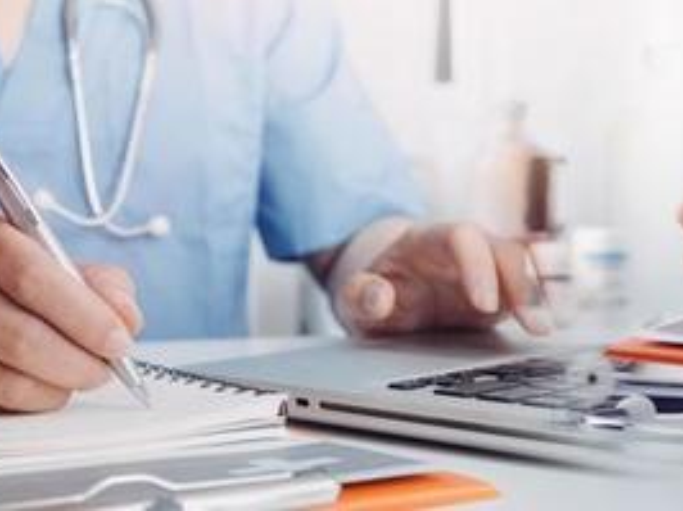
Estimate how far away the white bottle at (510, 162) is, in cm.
101.0
